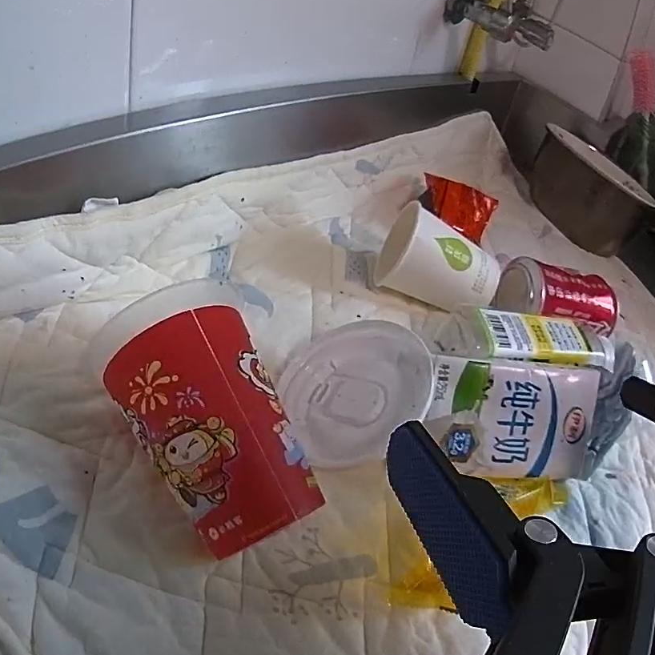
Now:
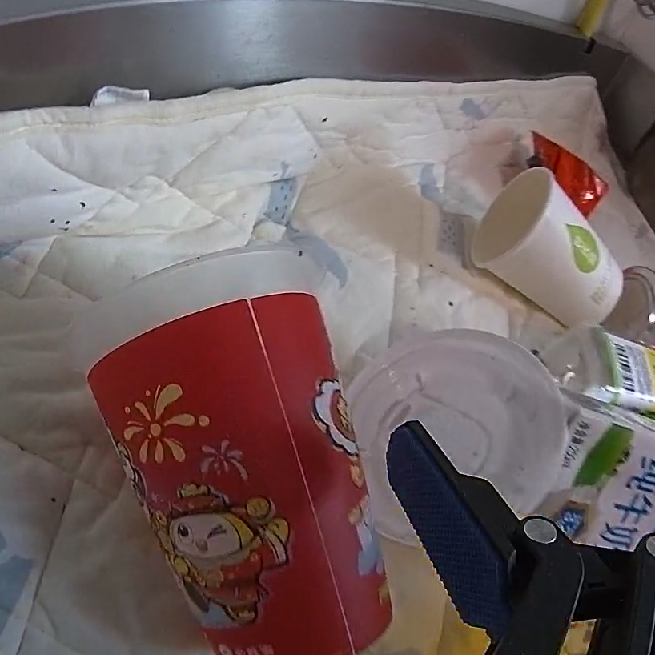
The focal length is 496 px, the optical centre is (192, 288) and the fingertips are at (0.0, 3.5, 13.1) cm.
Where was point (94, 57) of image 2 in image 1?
[79, 179]
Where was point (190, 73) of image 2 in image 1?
[144, 182]
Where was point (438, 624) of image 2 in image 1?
[383, 535]
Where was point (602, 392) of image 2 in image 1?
[478, 350]
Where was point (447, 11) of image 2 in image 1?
[335, 97]
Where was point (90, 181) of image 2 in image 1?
[86, 262]
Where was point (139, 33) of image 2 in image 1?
[105, 160]
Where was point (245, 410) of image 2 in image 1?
[198, 369]
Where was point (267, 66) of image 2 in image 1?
[196, 168]
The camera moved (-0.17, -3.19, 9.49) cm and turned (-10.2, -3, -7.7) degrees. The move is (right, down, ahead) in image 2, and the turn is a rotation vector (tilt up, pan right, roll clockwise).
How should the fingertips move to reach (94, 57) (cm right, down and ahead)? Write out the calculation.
Match in image 1: (79, 179)
Lens distortion: too large to triangulate
Depth by eye ≈ 16.9 cm
Right of the camera ≈ -3.7 cm
Down from the camera ≈ -8.7 cm
From the fingertips = (right, down, depth) - fingertips = (-3.7, -8.7, 16.9) - (0.0, 3.5, 13.1) = (-3.7, -12.2, 3.8) cm
Between the fingers? no
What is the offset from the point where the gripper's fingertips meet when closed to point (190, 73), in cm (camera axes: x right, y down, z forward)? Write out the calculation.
Match in image 1: (144, 182)
Lens distortion: too large to triangulate
Depth by eye ≈ 19.4 cm
Right of the camera ≈ -0.1 cm
Down from the camera ≈ -9.0 cm
From the fingertips = (right, down, depth) - fingertips = (-0.1, -9.0, 19.4) - (0.0, 3.5, 13.1) = (-0.1, -12.5, 6.3) cm
Between the fingers? no
